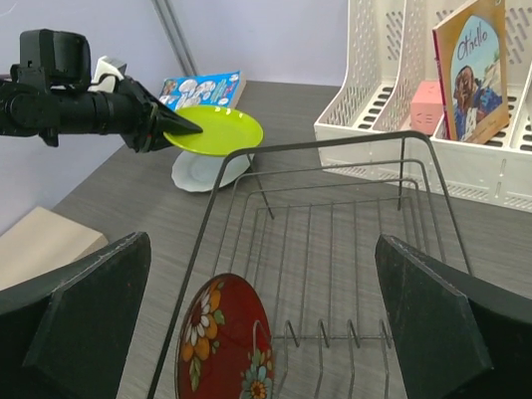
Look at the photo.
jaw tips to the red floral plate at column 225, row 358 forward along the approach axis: 1.0 inches
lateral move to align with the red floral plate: 1.3 inches left
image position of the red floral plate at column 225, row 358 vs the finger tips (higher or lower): lower
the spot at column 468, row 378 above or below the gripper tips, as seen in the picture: below
